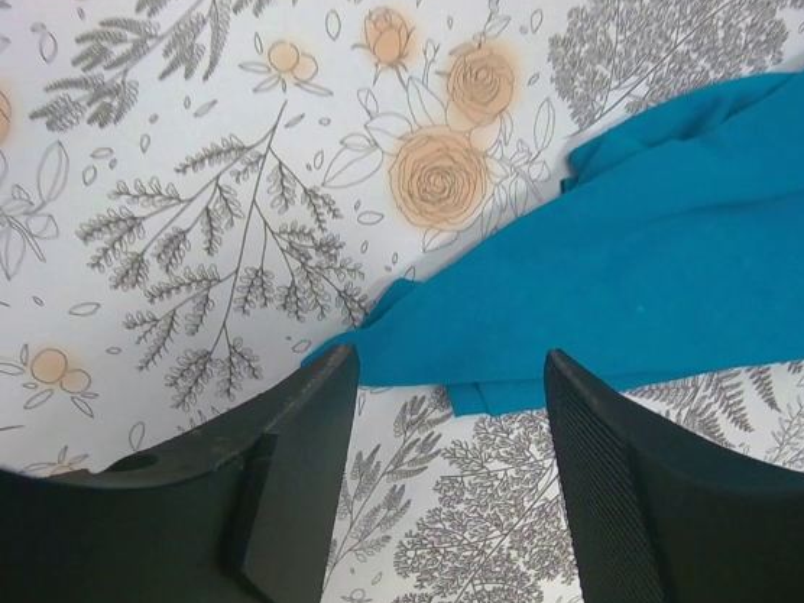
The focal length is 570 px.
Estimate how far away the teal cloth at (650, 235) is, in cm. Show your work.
True span ~ 11.4 cm
Edges: (611, 130), (701, 373)
Span in pixels = sqrt((701 - 611)**2 + (373 - 130)**2) = 259 px
Depth = focal length * true span / span in pixels = 570 * 11.4 / 259 = 25.1 cm
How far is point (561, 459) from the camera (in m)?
0.13
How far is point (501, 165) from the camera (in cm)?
22.8
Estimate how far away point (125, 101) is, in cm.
19.3
